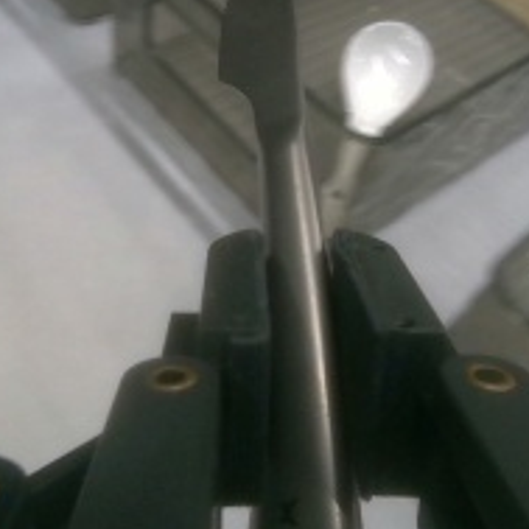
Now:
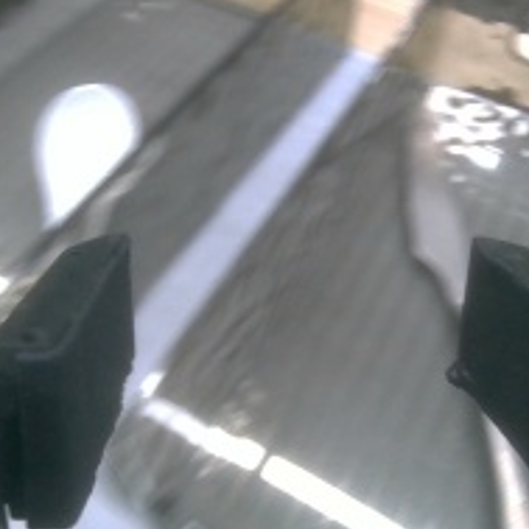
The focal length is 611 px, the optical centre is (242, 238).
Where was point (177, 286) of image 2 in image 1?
[431, 213]
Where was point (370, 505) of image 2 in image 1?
out of view
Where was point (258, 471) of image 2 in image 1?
hidden
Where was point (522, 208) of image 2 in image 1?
out of view
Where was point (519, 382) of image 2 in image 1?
on the gripper
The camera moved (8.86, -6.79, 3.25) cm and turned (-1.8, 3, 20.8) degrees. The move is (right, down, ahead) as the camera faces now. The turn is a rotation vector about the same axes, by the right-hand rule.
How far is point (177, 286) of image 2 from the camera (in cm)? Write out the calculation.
Match in image 1: (431, 213)
Lens distortion: small
Without the rotation = (431, 213) rotated by (1.8, -3, -20.8) degrees = (373, 135)
Disparity in x = 373 − 177 = 196 px
Pixels from centre = 373 − 242 = 131 px
Depth = (focal length × move right − pixels from centre × move ahead) ÷ disparity = (611 × 8.86 − 131 × 3.25) ÷ 196 = (5413.46 − 425.75) ÷ 196 = 4987.71 ÷ 196 = 25.4 cm
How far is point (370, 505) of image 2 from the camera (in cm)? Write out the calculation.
Match in image 1: out of view, so can't triangulate
Estimated depth ≈ 20.4 cm
